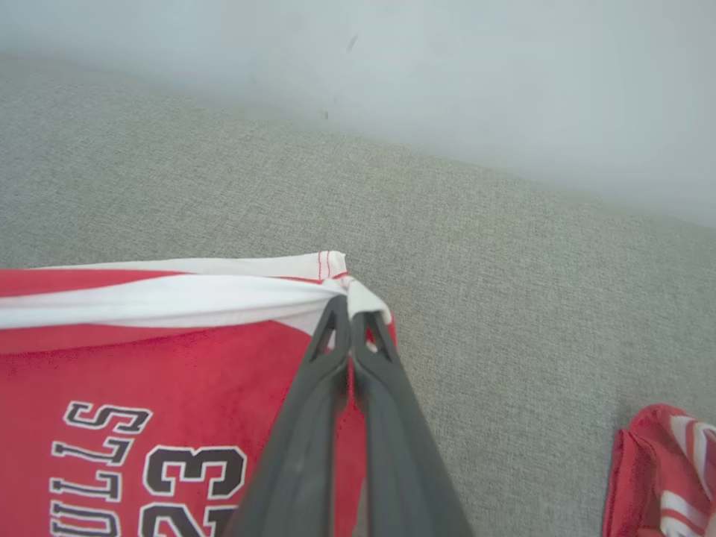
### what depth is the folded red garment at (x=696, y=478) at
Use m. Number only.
0.14

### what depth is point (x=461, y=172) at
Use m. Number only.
0.28

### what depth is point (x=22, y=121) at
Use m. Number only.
0.28

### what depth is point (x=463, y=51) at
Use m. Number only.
0.35

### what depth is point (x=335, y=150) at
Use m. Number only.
0.28

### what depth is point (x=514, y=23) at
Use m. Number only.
0.32

